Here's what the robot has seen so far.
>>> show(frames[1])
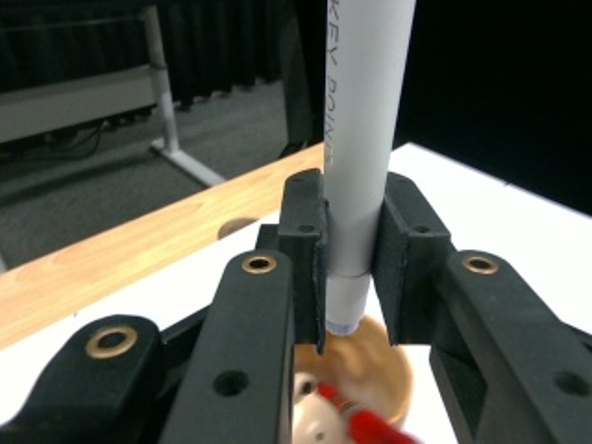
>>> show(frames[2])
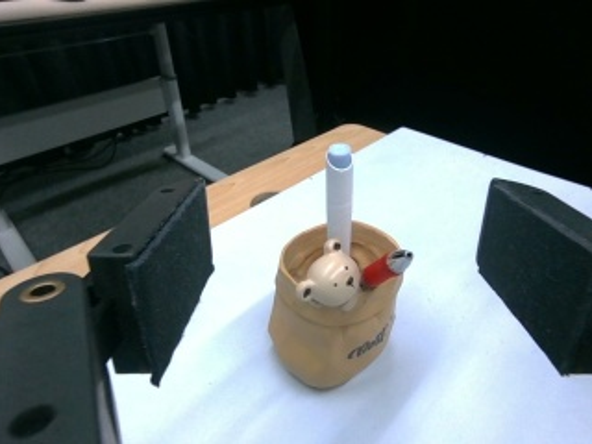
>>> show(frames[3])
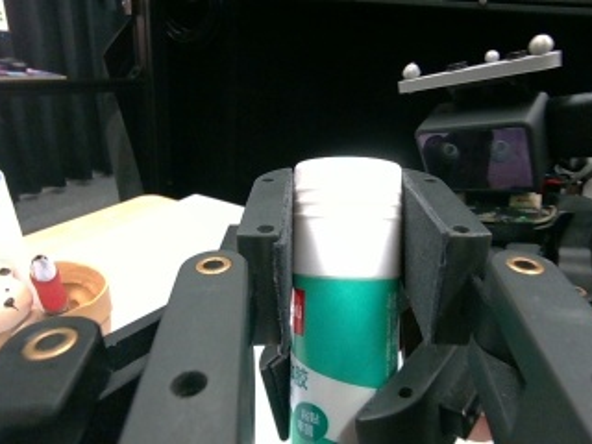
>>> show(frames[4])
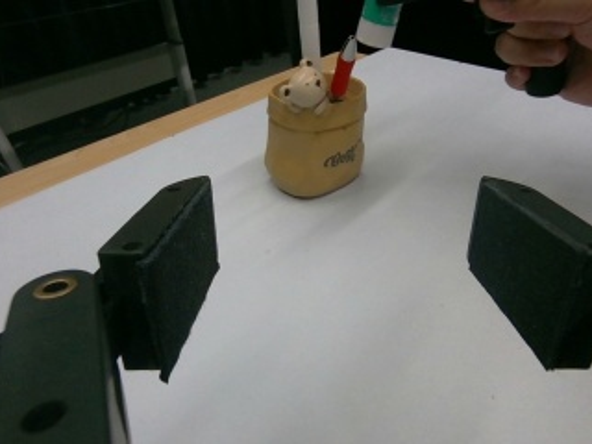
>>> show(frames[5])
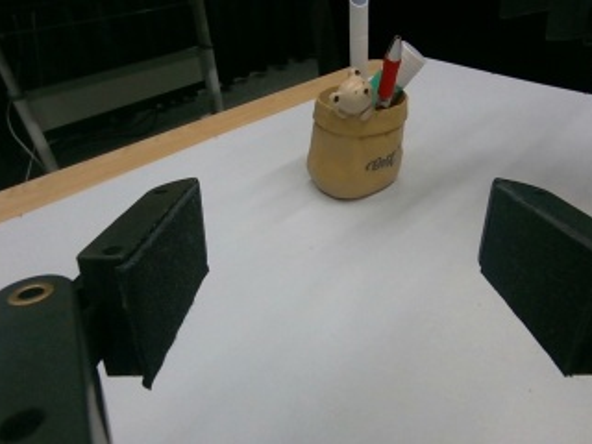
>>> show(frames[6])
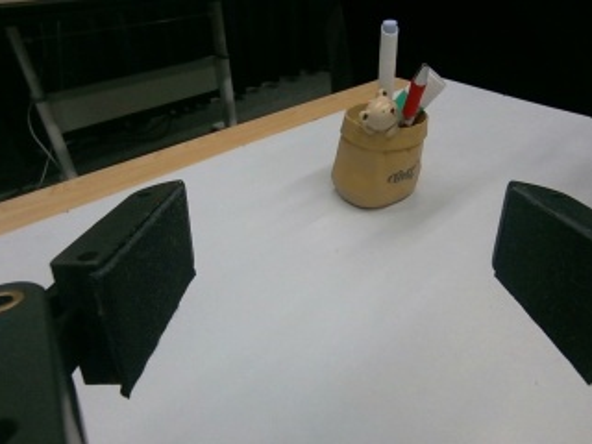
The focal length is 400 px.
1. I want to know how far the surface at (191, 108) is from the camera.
2374 mm
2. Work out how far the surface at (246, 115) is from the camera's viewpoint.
2297 mm
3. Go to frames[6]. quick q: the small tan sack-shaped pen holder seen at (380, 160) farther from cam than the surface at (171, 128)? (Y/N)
N
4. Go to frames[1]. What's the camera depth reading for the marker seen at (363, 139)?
84 mm
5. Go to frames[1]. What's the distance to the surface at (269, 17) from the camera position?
2377 mm
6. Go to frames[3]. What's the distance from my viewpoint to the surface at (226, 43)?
1150 mm
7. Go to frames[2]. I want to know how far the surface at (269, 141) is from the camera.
2070 mm
